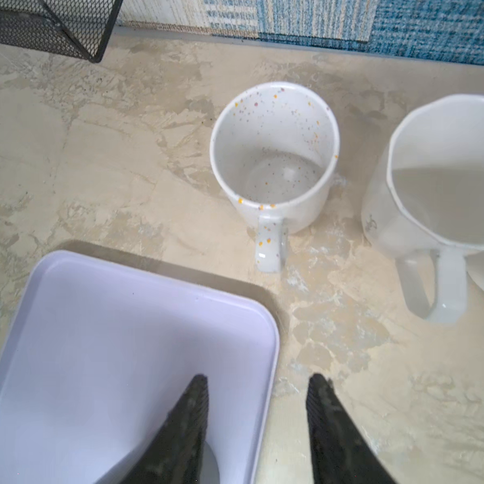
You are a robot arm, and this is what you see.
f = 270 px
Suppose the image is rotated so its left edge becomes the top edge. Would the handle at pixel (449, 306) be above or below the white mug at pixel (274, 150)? below
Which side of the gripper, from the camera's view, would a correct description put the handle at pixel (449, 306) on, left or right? right
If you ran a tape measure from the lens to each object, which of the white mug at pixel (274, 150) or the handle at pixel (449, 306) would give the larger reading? the white mug
